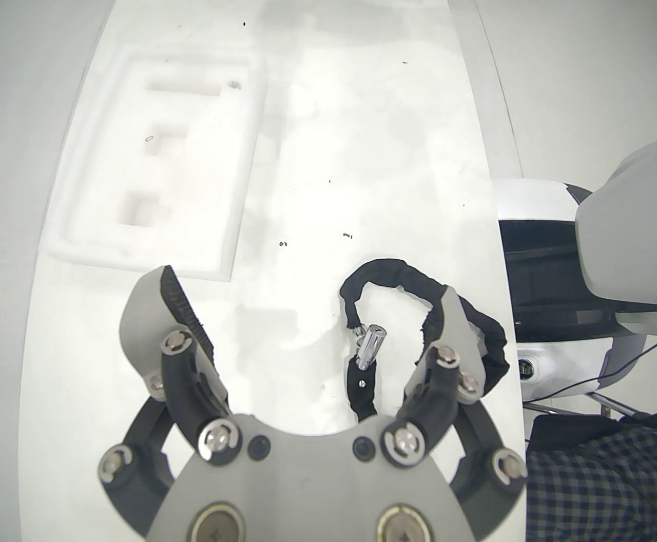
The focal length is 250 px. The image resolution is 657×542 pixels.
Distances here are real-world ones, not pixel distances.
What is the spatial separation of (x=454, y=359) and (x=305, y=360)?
21.2 cm

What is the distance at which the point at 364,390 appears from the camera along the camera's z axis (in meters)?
0.248

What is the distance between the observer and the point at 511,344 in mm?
292

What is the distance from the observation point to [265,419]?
0.261 metres

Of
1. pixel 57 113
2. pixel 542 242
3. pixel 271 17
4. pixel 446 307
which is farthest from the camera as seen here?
pixel 542 242

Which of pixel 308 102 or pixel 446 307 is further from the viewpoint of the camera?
pixel 308 102

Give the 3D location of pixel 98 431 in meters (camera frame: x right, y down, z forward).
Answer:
(-0.237, 0.171, 0.248)

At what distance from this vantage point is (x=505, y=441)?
0.268m

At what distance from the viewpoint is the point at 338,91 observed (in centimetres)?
35.6

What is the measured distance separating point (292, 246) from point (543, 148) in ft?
4.919

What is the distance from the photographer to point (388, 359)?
28.0 cm

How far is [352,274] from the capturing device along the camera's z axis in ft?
0.934

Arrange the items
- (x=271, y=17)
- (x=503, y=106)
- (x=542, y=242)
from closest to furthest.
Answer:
(x=271, y=17) → (x=542, y=242) → (x=503, y=106)

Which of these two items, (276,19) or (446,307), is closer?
(446,307)

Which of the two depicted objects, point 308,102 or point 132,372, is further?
point 308,102

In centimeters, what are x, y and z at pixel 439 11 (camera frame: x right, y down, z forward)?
(22.6, -47.8, 40.2)

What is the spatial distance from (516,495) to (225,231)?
0.277 metres

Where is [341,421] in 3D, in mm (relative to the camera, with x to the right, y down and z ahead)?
(29, 159, 264)

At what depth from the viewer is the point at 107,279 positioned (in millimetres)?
279

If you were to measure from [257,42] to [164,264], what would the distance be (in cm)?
37.6

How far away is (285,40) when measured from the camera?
0.368 meters

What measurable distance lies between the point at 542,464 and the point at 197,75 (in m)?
0.784

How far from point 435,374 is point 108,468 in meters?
0.099
